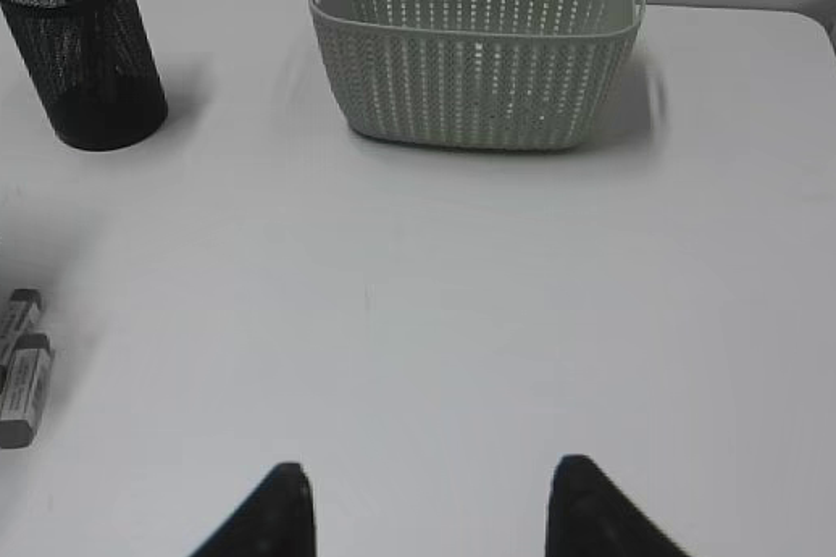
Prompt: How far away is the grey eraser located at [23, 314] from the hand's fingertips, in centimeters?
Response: About 39 cm from the grey eraser located at [23, 314].

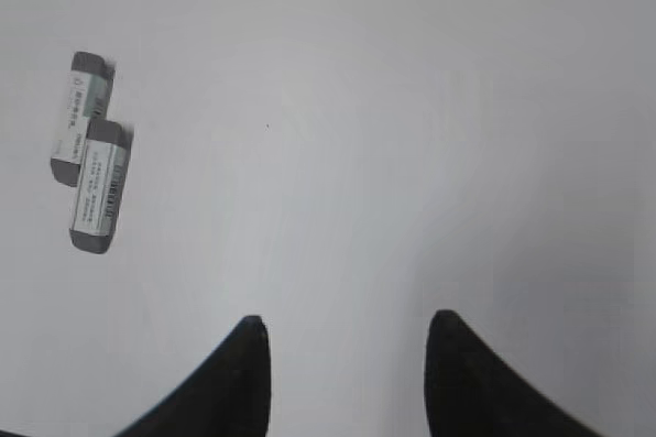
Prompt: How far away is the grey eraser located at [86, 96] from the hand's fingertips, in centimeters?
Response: About 22 cm from the grey eraser located at [86, 96].

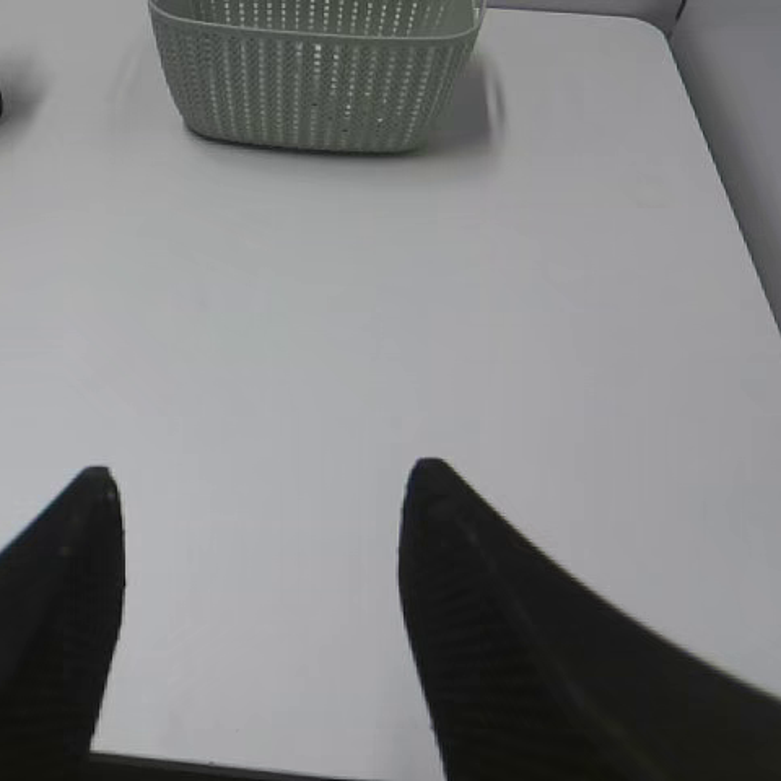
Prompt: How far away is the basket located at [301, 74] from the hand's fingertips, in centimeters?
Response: About 41 cm from the basket located at [301, 74].

